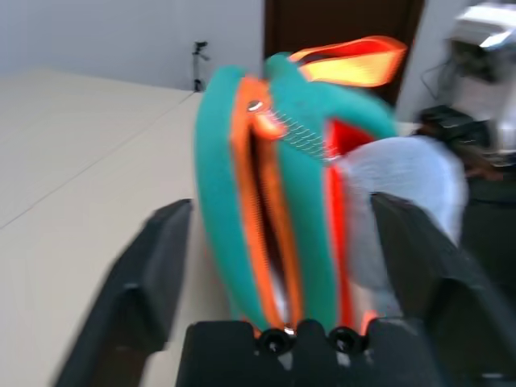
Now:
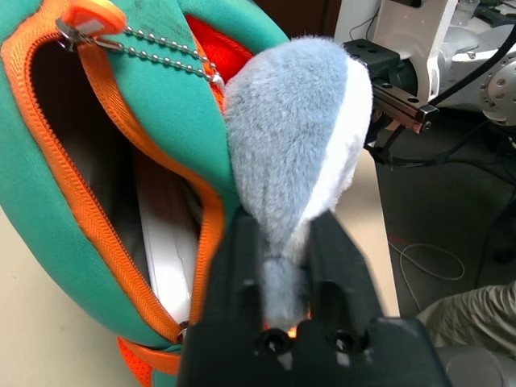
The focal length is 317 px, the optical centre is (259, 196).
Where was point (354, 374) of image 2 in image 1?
on the gripper
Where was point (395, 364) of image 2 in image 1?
on the gripper
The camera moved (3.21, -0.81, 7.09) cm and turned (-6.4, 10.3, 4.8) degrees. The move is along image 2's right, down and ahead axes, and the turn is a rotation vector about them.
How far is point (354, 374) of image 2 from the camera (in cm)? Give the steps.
In image 1: it moves with the camera, so can't triangulate
Depth by eye ≈ 5.5 cm
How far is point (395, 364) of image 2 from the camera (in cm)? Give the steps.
In image 1: it moves with the camera, so can't triangulate
Depth by eye ≈ 5.7 cm
